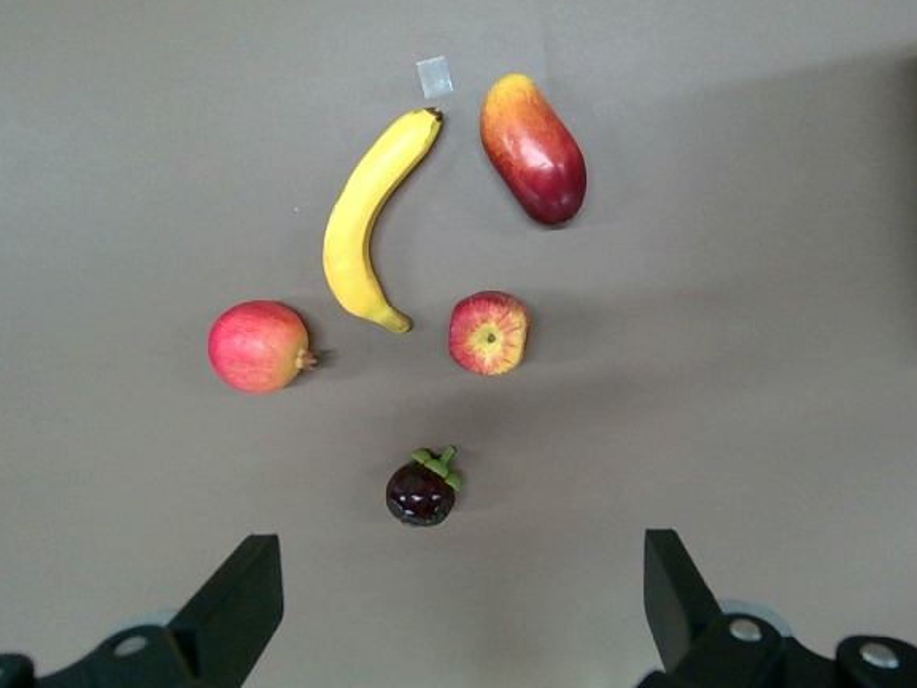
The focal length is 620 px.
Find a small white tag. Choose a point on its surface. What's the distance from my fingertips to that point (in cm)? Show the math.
Where the fingertips would meet: pixel (466, 546), depth ≈ 16.4 cm
Small white tag: pixel (437, 77), depth ≈ 50.8 cm
Ahead = object depth - fingertip depth = 50.8 - 16.4 = 34.4 cm
Right of the fingertips ≈ -4.6 cm
Down from the fingertips ≈ -25.8 cm
Distance = √(ahead² + right² + down²) = √(34.4² + (-4.6)² + (-25.8)²) = 43.2 cm
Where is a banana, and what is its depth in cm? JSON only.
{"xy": [371, 221], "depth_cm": 51.0}
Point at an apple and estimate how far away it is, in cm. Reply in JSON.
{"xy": [488, 332], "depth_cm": 49.0}
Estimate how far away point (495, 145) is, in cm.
47.5
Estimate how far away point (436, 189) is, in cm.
52.7
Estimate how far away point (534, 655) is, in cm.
62.6
